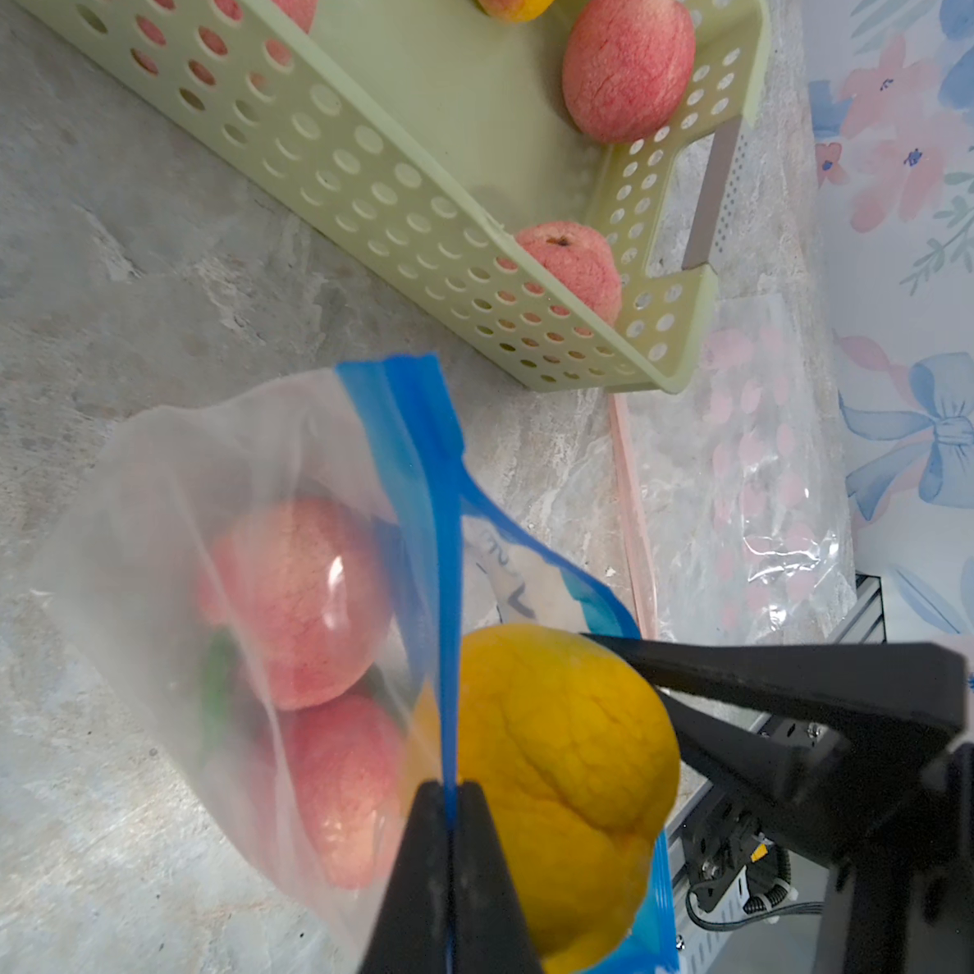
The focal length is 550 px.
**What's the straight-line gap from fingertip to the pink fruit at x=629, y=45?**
31.3 centimeters.

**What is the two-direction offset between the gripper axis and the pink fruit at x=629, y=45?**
Right: 8.5 centimeters, up: 14.7 centimeters.

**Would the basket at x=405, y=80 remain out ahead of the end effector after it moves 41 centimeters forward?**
No.

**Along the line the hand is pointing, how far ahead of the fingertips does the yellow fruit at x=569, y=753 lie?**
0.7 centimeters.

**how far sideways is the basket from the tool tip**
Left: 2.1 centimeters.

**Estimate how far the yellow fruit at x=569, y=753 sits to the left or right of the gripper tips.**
Right: 2.1 centimeters.

